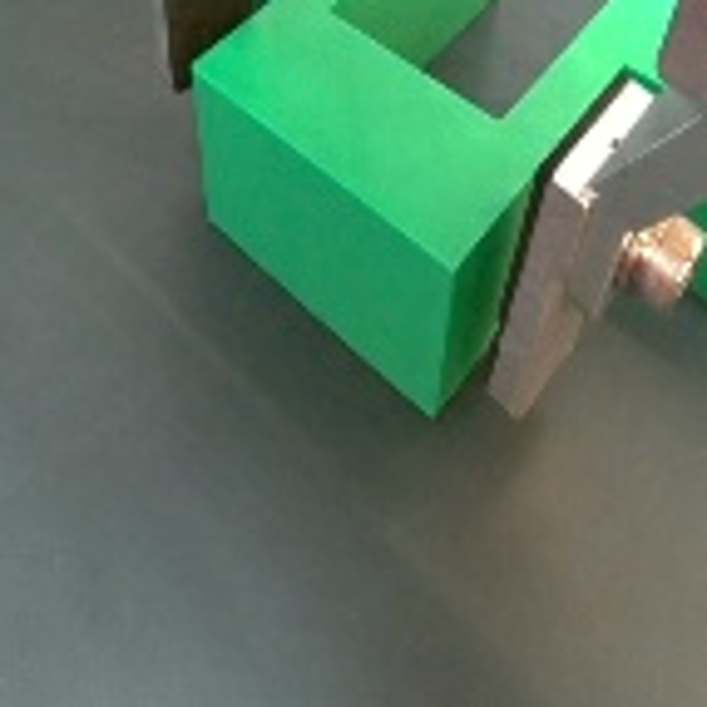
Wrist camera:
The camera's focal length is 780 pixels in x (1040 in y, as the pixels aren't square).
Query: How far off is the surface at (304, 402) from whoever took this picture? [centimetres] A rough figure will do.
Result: It's roughly 14 cm from the lens.
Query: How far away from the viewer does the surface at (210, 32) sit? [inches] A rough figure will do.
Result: Looks like 6 in.
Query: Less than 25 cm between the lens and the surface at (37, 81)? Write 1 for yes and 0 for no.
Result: 1
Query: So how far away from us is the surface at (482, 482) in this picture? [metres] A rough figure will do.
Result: The surface at (482, 482) sits about 0.14 m away.
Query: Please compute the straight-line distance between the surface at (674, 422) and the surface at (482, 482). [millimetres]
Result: Around 38 mm.
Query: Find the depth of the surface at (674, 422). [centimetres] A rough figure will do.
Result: About 14 cm.
